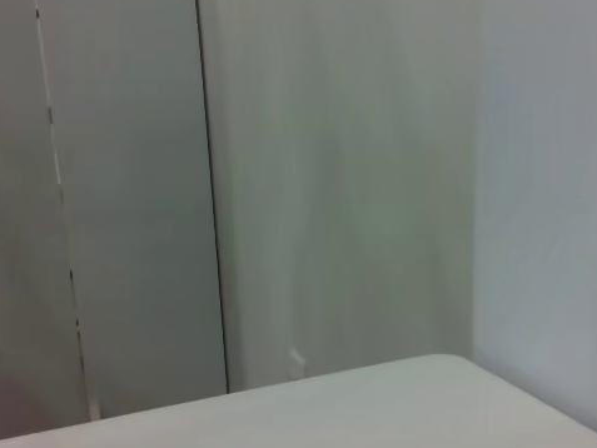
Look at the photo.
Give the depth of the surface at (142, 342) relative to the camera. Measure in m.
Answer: 1.4m
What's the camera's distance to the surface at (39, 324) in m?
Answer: 1.4m
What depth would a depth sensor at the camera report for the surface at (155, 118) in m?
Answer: 1.3m
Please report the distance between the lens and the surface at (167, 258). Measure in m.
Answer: 1.4m
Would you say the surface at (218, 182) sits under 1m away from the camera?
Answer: no
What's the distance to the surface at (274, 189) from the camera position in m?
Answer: 1.2m
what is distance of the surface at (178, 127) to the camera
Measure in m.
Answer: 1.4m
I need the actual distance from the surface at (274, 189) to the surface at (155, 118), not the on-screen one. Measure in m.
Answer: 0.3m
